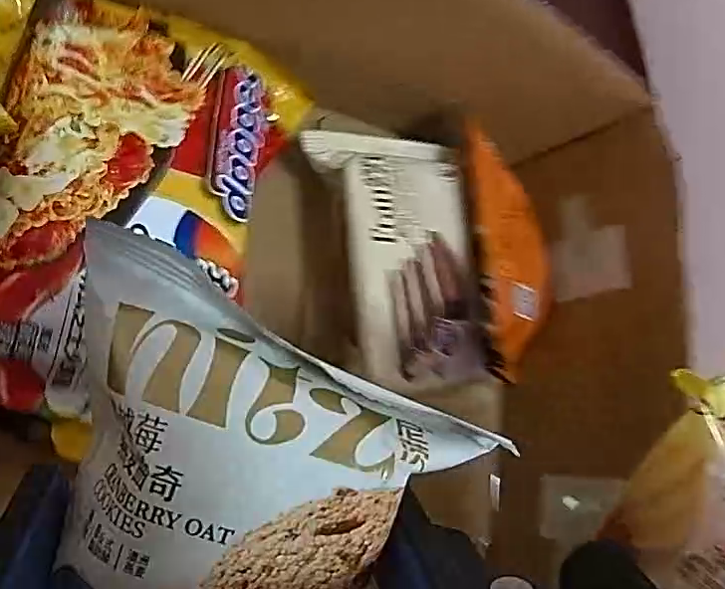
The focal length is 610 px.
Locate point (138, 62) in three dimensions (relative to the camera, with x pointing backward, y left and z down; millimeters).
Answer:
(-187, 72, -80)

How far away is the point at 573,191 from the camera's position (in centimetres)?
28.6

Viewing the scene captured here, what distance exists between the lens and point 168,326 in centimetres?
9.4

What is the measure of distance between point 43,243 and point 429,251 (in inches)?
5.76

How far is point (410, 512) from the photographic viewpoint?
105 millimetres

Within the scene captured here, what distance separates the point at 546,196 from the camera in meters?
0.299

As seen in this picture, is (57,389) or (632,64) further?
(632,64)

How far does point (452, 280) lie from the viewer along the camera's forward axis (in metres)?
0.250

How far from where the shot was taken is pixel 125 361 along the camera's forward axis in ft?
0.304

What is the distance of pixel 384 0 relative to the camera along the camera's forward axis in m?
0.199

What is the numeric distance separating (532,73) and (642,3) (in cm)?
200.9

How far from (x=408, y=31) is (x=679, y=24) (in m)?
1.937

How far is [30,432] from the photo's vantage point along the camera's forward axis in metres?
0.165

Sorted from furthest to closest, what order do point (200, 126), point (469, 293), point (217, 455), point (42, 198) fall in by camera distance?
point (469, 293)
point (200, 126)
point (42, 198)
point (217, 455)

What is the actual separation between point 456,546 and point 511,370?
7.03 inches

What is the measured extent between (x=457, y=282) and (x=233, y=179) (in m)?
0.102

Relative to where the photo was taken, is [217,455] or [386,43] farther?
[386,43]

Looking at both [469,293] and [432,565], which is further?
[469,293]

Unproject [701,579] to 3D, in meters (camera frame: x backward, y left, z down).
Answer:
(-0.145, -0.104, 0.078)

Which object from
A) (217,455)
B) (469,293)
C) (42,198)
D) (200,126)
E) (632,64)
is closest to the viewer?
(217,455)

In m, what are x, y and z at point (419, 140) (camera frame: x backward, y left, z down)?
(-0.288, -0.029, -0.073)

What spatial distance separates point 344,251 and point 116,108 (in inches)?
4.04

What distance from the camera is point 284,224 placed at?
9.69 inches
